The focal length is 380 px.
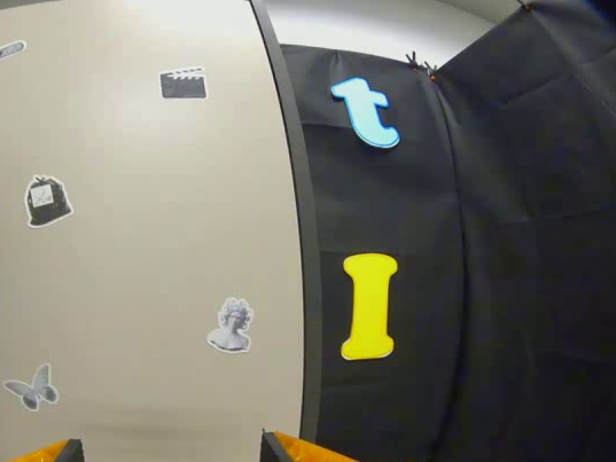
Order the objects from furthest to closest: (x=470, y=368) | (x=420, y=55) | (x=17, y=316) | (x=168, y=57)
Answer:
(x=420, y=55)
(x=470, y=368)
(x=168, y=57)
(x=17, y=316)

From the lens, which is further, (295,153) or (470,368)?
(470,368)

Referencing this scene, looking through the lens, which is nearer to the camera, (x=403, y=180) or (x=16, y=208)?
(x=16, y=208)

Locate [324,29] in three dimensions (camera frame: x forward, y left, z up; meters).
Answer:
(1.144, -0.137, 0.799)

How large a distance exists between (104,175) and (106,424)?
0.858 feet

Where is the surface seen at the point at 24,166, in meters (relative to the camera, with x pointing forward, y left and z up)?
(0.265, 0.254, 0.079)

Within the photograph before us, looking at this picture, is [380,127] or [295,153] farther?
[380,127]

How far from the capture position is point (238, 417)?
284mm

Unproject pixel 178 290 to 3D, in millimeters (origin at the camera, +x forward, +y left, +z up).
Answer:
(291, 108, -57)

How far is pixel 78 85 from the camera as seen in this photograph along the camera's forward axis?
297 mm

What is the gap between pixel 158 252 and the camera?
0.29 m

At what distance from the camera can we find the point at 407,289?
1.00 meters

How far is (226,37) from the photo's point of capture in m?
0.35

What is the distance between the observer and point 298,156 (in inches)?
13.23

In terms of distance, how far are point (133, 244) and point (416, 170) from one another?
945 millimetres

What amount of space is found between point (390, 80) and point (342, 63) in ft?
0.55

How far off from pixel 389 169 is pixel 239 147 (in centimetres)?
78.7

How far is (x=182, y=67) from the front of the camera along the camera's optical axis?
0.33 m

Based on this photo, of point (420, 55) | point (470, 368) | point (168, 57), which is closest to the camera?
point (168, 57)

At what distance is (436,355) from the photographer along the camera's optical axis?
39.45 inches

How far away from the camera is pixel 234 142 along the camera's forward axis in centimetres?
32.7

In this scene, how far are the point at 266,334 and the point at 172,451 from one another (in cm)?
15.2

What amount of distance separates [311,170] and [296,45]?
0.50 meters
